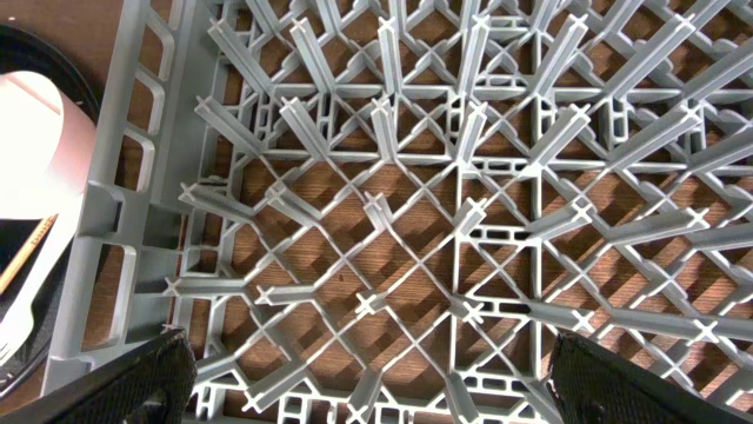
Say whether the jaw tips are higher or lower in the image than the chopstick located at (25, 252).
lower
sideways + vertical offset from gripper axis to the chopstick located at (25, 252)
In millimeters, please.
left: 293 mm, down: 92 mm
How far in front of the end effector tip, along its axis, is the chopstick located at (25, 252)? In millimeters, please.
approximately 201 mm
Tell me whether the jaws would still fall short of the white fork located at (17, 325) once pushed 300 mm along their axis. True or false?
false
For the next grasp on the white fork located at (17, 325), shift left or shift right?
left
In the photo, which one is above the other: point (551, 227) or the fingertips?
point (551, 227)
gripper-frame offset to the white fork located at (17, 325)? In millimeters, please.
left: 287 mm, down: 138 mm, forward: 165 mm
